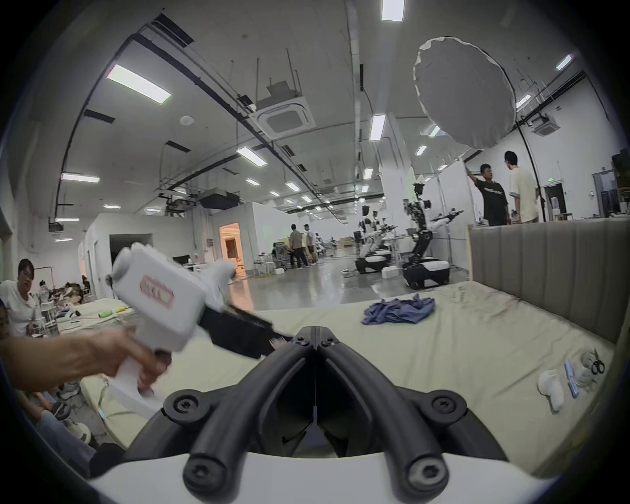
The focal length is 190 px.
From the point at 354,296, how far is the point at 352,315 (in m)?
1.873

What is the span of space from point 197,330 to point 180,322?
0.022 metres

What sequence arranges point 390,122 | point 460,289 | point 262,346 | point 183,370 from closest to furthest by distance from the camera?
point 262,346 → point 183,370 → point 460,289 → point 390,122

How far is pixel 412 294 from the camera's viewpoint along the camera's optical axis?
1.066 m

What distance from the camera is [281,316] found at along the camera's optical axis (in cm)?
110.0

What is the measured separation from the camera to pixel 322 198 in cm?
820.4

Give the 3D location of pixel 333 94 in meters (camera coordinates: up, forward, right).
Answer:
(4.739, 4.251, 0.552)

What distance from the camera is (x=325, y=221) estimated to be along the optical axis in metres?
8.056

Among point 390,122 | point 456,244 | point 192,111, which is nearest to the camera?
point 456,244

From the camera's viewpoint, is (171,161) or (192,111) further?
(171,161)

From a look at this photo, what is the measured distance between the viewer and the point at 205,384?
0.443m

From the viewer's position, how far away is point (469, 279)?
39.31 inches

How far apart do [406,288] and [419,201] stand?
129.2cm

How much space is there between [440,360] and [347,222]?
7694 mm

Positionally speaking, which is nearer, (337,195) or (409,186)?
(409,186)

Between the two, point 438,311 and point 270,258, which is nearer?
point 438,311

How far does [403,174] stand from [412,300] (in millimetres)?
6161

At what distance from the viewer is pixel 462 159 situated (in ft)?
6.274

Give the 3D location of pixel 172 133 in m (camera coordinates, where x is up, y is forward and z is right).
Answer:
(3.887, 4.078, -4.673)

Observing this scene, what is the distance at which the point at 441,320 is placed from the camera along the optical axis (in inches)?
25.26

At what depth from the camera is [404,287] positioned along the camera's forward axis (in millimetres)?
2596

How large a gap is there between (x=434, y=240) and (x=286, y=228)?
21.339ft

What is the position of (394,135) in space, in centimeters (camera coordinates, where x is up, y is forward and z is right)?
(422.5, 549.0, 285.3)
